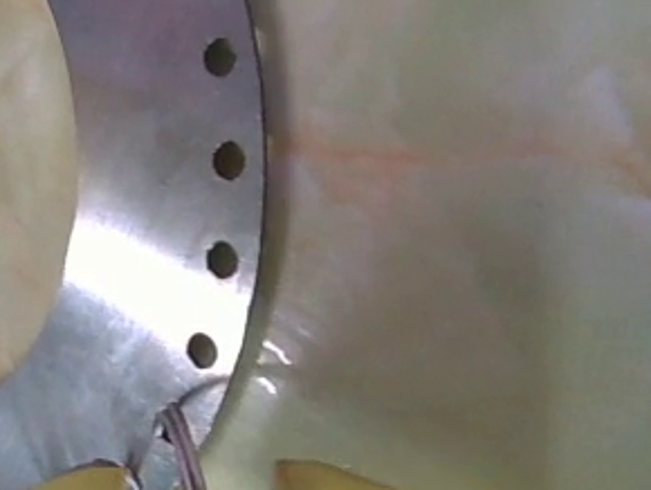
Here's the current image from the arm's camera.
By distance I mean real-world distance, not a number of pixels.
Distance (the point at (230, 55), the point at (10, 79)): 3.6 centimetres
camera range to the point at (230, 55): 9.8 centimetres
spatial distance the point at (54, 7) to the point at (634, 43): 6.9 centimetres
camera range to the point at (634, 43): 7.9 centimetres
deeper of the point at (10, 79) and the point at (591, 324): the point at (10, 79)
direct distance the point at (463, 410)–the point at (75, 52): 6.3 centimetres
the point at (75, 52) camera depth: 10.8 centimetres
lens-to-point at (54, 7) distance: 10.8 centimetres
